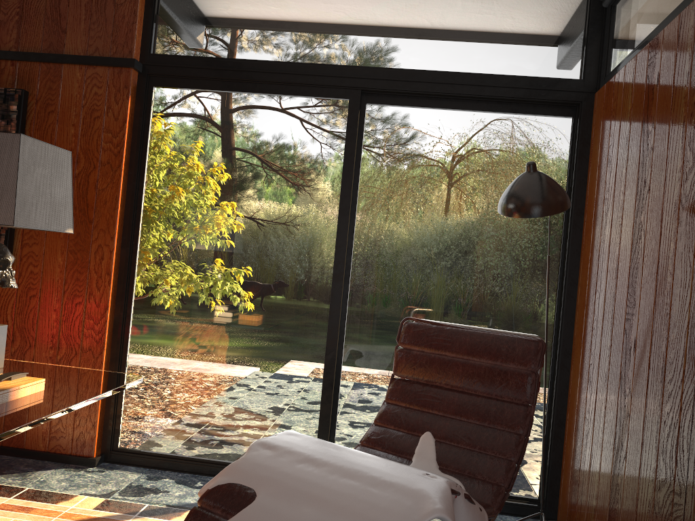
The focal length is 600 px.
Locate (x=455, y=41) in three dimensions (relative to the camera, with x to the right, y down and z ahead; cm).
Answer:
(51, -104, 285)

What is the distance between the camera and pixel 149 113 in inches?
118

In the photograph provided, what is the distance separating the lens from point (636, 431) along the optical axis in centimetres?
195

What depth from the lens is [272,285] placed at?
291 cm

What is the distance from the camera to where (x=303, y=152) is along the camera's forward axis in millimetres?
2909

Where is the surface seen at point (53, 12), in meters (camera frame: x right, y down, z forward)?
(-1.45, -1.22, 2.96)

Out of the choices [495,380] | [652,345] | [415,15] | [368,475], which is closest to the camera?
[368,475]

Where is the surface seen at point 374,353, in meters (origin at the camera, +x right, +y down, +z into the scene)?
(0.13, 0.45, 2.90)

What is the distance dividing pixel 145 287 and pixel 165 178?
548 millimetres

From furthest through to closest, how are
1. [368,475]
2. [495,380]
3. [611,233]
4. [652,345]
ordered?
[611,233], [495,380], [652,345], [368,475]

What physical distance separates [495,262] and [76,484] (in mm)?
2146

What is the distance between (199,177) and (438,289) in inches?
50.6

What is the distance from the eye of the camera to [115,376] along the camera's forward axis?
1976mm

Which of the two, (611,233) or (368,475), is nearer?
(368,475)

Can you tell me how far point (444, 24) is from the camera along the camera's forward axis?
9.37ft

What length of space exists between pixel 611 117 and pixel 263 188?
62.2 inches

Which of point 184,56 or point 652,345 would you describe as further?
point 184,56

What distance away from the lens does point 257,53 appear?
2.94 m

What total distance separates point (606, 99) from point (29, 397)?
2437 mm

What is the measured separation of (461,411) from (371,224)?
107 cm

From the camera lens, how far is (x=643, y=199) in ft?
6.78

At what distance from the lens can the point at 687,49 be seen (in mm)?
1827
